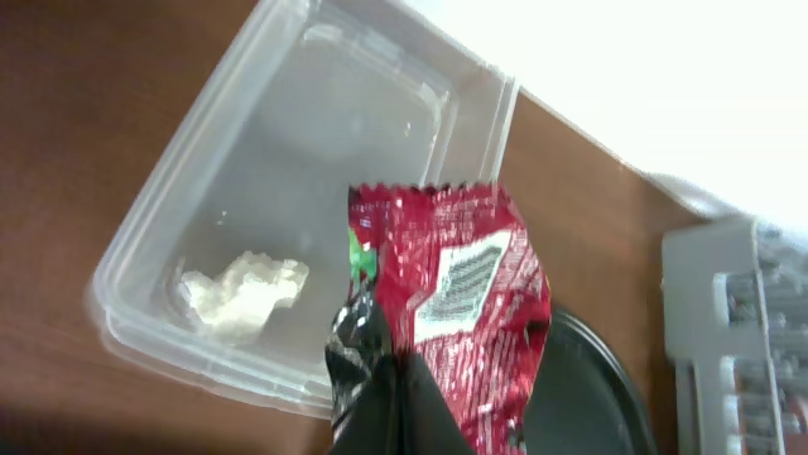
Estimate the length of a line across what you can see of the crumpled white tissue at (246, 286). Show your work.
True size ≈ 5.6 cm
Endpoints: (236, 258), (261, 330)
Size in pixels = √((261 - 236)² + (330 - 258)²) = 76 px
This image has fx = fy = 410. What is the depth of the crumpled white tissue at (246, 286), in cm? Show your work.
Depth = focal length · true size / size in pixels = 410 · 5.6 / 76 = 30.2 cm
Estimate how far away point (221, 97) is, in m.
0.322
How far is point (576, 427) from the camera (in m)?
0.415
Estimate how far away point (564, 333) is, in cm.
42.1
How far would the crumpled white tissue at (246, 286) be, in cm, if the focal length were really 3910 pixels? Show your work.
Depth = focal length · true size / size in pixels = 3910 · 5.6 / 76 = 288.1 cm
